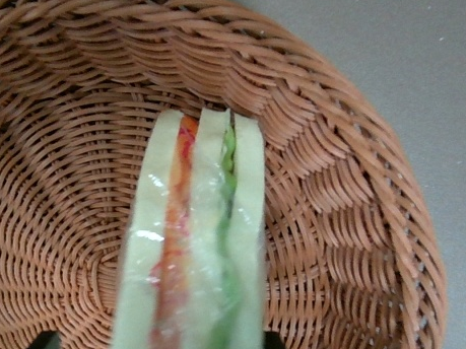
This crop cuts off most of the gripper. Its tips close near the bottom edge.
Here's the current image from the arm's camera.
Robot, is the sandwich under 2.4 in from your finger tips? Return a boolean.
True
